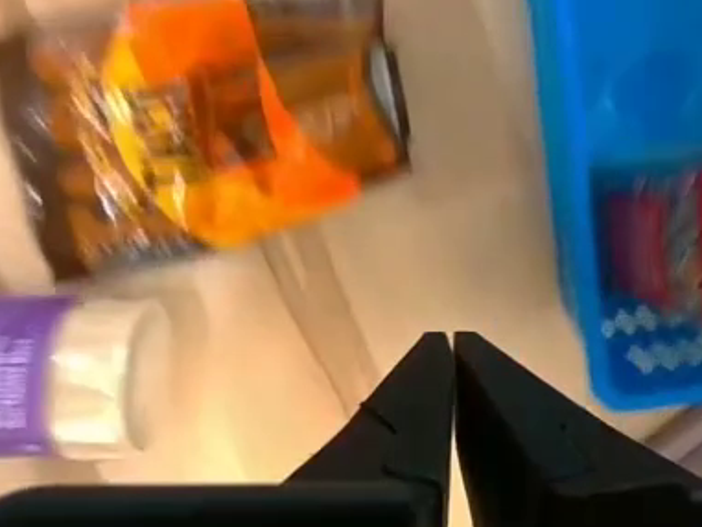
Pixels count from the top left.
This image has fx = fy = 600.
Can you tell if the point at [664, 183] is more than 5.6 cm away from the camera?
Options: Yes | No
Yes
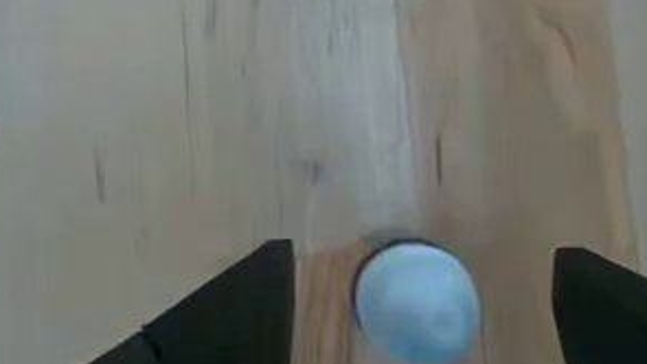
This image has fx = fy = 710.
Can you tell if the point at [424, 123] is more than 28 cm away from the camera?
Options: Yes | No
No
